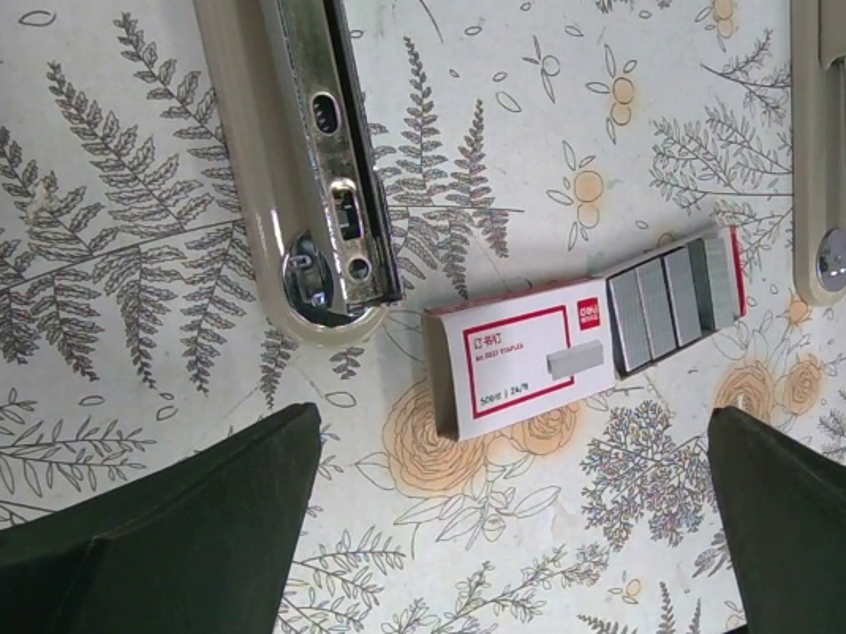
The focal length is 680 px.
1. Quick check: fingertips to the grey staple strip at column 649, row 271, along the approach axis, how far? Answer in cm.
Around 9.3 cm forward.
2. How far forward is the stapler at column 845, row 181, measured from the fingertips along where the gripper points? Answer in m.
0.157 m in the pointing direction.
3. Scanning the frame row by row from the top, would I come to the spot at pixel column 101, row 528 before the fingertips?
No.
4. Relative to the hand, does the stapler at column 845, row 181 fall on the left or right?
Right for the stapler at column 845, row 181.
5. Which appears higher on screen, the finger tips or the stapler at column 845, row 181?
In the image, the stapler at column 845, row 181 appears higher than the finger tips.
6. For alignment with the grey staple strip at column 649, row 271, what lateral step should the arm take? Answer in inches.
Something like 1.8 in to the right.
